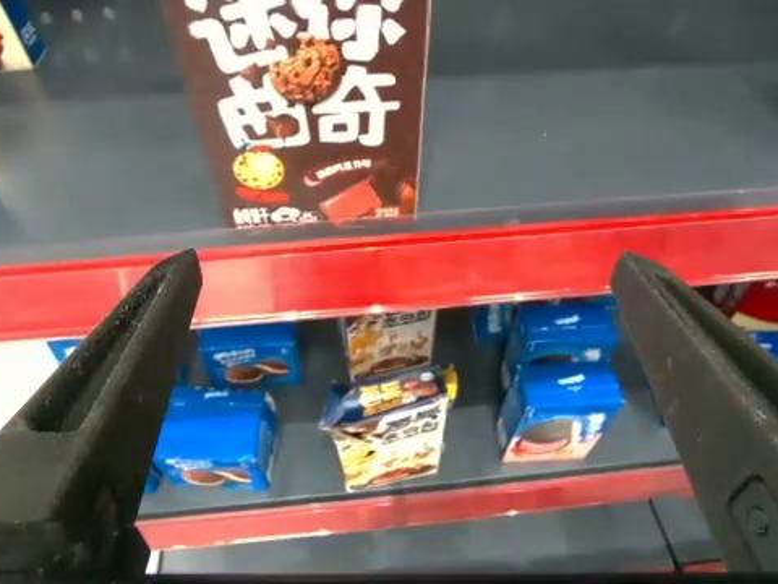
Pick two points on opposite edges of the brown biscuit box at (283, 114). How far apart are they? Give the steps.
True span ~ 9.0 cm
Edge pixels: (195, 114), (422, 114)
Span in the image = 422 - 195 = 227 px
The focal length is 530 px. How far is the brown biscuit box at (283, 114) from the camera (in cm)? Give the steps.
Depth = focal length * true span / span in the image = 530 * 9.0 / 227 = 21.0 cm
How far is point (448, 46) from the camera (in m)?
0.36
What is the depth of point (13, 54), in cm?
34.9
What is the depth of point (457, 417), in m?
0.65
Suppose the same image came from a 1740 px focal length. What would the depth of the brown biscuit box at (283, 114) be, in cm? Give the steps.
Depth = focal length * true span / span in the image = 1740 * 9.0 / 227 = 69.0 cm
